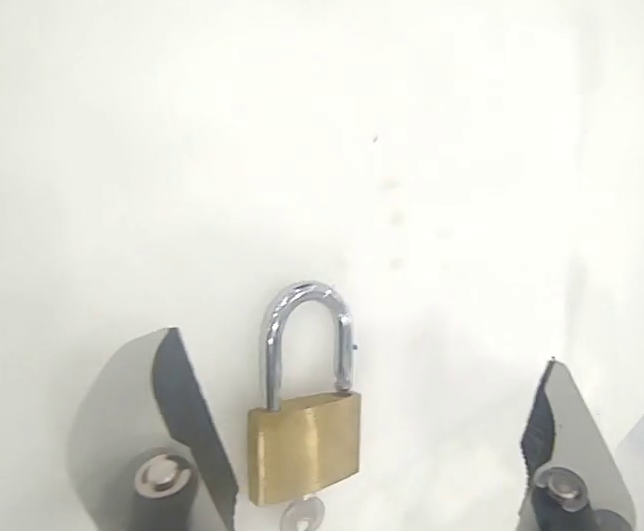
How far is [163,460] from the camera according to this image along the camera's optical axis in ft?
0.29

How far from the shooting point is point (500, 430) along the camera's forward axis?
269 mm

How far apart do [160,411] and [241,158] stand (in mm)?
85

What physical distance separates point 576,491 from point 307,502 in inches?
4.93

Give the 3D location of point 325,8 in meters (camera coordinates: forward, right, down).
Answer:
(0.174, 0.002, -0.083)

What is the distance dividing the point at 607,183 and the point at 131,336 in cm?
32.1

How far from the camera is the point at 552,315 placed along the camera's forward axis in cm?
29.5

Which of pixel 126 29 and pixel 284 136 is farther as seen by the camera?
pixel 284 136

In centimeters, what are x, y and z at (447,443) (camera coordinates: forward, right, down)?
(23.6, 6.6, 9.3)

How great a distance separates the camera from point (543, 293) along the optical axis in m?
0.28

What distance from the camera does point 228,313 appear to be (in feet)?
0.52

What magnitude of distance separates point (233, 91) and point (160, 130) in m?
0.03

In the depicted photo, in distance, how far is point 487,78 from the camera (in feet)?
0.76

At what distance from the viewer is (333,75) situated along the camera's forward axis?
0.584 ft

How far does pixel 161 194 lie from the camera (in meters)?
0.14

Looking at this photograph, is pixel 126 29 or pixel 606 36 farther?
pixel 606 36

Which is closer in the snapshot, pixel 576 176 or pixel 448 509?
pixel 448 509

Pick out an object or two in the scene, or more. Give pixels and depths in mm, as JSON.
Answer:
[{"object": "key", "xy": [297, 522], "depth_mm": 179}, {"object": "lock", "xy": [304, 446], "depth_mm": 163}, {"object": "worktop", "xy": [68, 89], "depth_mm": 131}]
